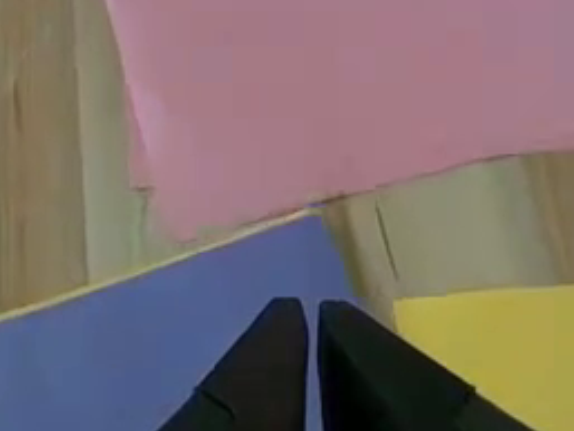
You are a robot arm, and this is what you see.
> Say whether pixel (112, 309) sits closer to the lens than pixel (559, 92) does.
yes
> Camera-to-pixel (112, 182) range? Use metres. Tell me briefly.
Close to 0.241 m.
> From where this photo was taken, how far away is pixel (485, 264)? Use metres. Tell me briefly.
0.240 m, roughly.
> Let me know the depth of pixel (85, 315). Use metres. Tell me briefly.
0.222 m, roughly.
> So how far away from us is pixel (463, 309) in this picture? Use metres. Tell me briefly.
About 0.233 m.
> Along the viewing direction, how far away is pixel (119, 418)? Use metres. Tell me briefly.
Roughly 0.211 m from the viewpoint.
